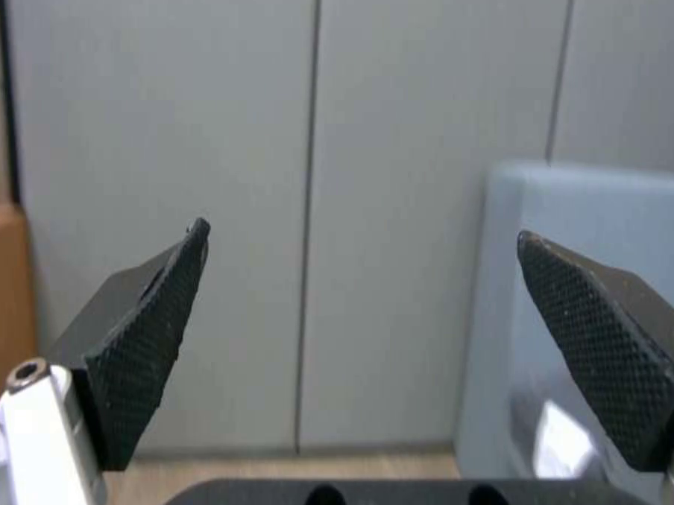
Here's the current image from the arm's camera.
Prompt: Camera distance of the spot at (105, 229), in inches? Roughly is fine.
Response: 28 in

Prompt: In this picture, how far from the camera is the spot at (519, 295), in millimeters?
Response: 659 mm

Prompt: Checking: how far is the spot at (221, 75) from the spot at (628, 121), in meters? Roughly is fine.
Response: 0.90 m

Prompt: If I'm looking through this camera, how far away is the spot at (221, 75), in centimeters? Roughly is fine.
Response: 69 cm

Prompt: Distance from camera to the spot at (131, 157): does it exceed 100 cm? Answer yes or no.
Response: no

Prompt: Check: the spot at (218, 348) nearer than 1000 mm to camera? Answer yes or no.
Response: yes

